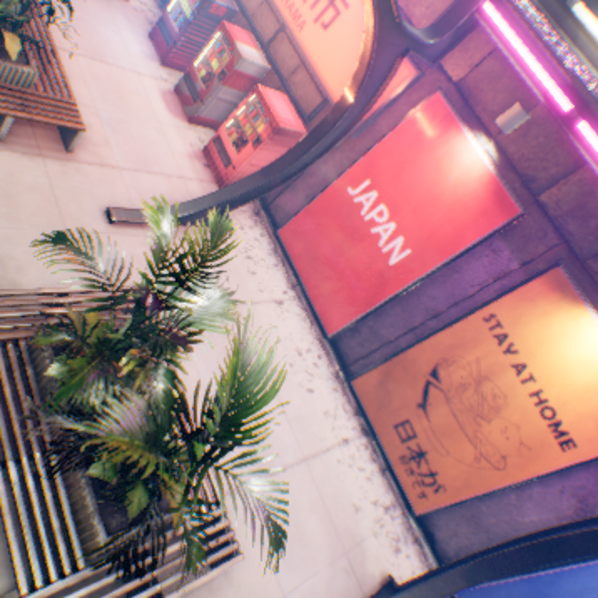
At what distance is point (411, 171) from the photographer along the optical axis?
31.9 feet

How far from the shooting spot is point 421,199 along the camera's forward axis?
31.7ft

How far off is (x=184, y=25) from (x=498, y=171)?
7.88m

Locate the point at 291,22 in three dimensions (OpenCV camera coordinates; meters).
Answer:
(-0.19, -5.86, 11.03)

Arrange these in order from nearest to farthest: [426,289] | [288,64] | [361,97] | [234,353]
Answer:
1. [234,353]
2. [361,97]
3. [426,289]
4. [288,64]

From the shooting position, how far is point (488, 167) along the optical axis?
8.92m

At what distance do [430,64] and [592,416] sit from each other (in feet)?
19.5

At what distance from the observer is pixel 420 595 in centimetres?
792

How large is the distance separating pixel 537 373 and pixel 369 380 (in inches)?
117

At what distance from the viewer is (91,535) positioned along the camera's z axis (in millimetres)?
5439

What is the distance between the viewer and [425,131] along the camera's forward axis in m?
9.54

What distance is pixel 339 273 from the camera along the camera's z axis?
1080cm

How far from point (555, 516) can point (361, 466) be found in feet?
10.2

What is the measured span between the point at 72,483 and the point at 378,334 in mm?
6396

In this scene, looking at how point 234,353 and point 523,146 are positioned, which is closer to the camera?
point 234,353

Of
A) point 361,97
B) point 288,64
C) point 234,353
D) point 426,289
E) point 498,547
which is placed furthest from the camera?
point 288,64

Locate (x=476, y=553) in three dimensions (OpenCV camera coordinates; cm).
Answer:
(256, 371, 829)

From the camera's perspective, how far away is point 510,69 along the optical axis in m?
8.73

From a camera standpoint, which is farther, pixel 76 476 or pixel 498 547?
pixel 498 547

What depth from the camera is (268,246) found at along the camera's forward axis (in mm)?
11703

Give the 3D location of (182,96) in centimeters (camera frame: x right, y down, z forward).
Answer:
(-274, -477, 1210)

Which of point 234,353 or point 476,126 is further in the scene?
point 476,126

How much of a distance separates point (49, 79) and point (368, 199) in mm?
6111
